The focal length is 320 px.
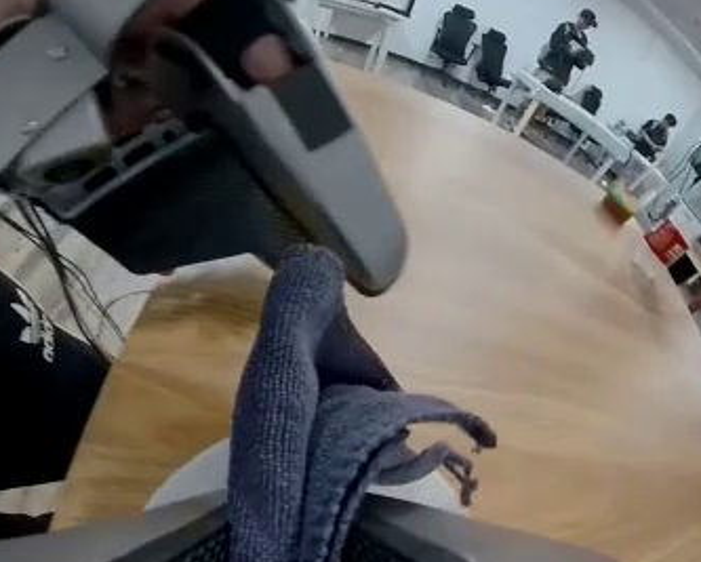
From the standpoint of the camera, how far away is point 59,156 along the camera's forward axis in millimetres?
66

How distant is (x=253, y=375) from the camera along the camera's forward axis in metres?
0.076

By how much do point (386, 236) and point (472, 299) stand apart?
0.150 metres

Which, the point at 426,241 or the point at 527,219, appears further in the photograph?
the point at 527,219

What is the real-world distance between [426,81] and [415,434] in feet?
16.955

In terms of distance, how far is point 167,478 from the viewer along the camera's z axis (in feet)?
0.323

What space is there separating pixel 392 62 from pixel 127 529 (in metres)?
5.625

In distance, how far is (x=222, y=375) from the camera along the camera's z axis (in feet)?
0.445

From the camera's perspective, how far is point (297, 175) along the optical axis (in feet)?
0.292

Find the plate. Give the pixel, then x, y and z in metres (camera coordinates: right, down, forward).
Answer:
(179, 483), at (-0.063, 0.076, 0.094)

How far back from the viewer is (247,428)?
0.070m

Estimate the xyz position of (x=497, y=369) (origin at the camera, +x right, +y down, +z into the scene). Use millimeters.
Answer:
(97, 54, 198)

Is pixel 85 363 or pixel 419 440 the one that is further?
pixel 85 363

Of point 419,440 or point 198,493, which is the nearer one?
point 198,493

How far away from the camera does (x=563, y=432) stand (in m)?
0.186

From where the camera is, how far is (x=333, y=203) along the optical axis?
95 mm

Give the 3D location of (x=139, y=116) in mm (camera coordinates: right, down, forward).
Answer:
(-75, -65, 100)

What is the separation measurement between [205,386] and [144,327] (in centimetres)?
4.6
